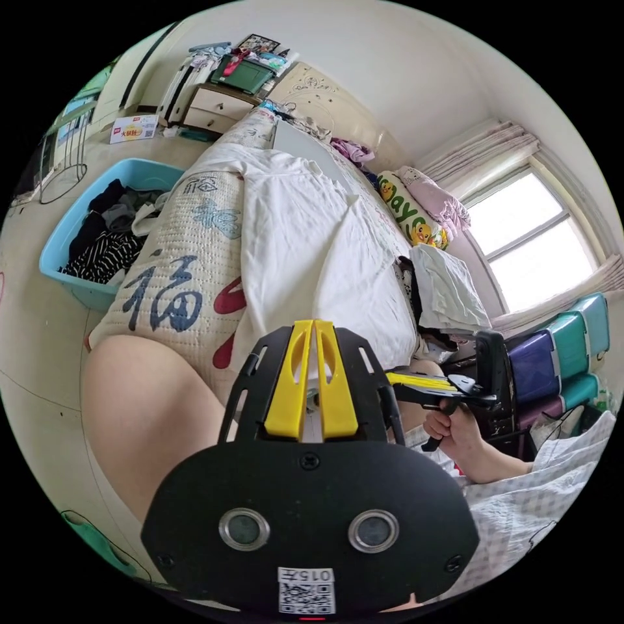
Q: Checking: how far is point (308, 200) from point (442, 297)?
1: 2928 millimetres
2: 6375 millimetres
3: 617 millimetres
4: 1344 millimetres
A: 3
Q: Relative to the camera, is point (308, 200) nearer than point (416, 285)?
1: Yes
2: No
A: 1
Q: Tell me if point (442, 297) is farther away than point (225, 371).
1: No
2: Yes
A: 2
